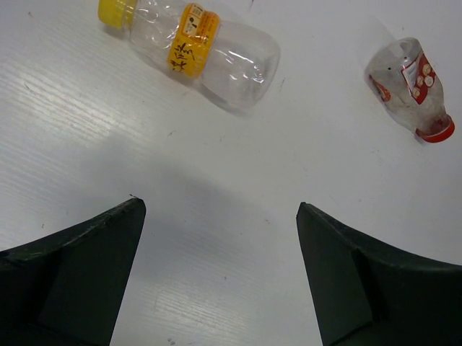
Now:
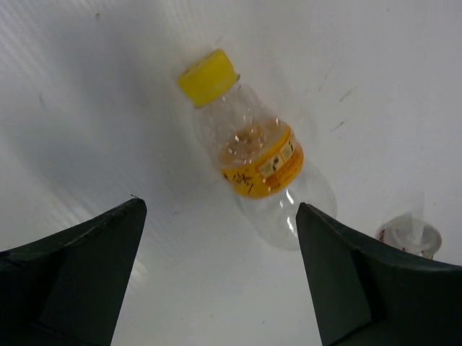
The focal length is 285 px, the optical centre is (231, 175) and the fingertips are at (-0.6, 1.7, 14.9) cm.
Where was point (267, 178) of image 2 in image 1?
[195, 36]
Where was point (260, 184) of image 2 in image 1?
[194, 44]
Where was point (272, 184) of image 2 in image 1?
[202, 38]
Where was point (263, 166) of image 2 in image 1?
[185, 28]
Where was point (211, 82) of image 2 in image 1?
out of view
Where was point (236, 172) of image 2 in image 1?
[174, 49]
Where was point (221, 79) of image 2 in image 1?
out of view
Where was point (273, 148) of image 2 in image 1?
[184, 13]
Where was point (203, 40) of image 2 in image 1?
out of view
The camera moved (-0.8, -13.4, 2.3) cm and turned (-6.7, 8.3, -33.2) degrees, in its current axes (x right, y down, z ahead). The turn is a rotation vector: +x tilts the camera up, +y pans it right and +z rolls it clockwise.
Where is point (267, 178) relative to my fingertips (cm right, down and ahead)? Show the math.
In image 1: (195, 36)
Lens distortion: small
Corrected for the turn = (195, 36) rotated by (6.7, -8.3, 33.2) degrees = (250, -16)
Shift in y = -16 − 178 = -194 px
Pixels from centre = -16 − 175 = -191 px
Depth = (focal length × move down − pixels from centre × move ahead) ÷ shift = (285 × (-13.4) − (-191) × 2.3) ÷ (-194) = (-3819 − (-439.3)) ÷ (-194) = -3379.7 ÷ (-194) = 17.4 cm
Right of the camera = (x − centre x) × depth ÷ focal length = (267 − 231) × 17.4 ÷ 285 = 2.2 cm
Down from the camera = (y − centre y) × depth ÷ focal length = (178 − 175) × 17.4 ÷ 285 = 0.2 cm
Offset = (right, down, depth) − fingertips = (2.2, 0.2, 17.4) − (-0.6, 1.7, 14.9) = (2.8, -1.5, 2.5) cm
Between the fingers? no
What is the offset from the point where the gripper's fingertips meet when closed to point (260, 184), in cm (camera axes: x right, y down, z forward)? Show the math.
In image 1: (194, 44)
Lens distortion: small
Corrected for the turn = (194, 44) rotated by (6.7, -8.3, 33.2) degrees = (244, -10)
Shift in y = -10 − 184 = -194 px
Pixels from centre = -10 − 175 = -185 px
Depth = (focal length × move down − pixels from centre × move ahead) ÷ shift = (285 × (-13.4) − (-185) × 2.3) ÷ (-194) = (-3819 − (-425.5)) ÷ (-194) = -3393.5 ÷ (-194) = 17.5 cm
Right of the camera = (x − centre x) × depth ÷ focal length = (260 − 231) × 17.5 ÷ 285 = 1.8 cm
Down from the camera = (y − centre y) × depth ÷ focal length = (184 − 175) × 17.5 ÷ 285 = 0.6 cm
Offset = (right, down, depth) − fingertips = (1.8, 0.6, 17.5) − (-0.6, 1.7, 14.9) = (2.4, -1.1, 2.6) cm
Between the fingers? no
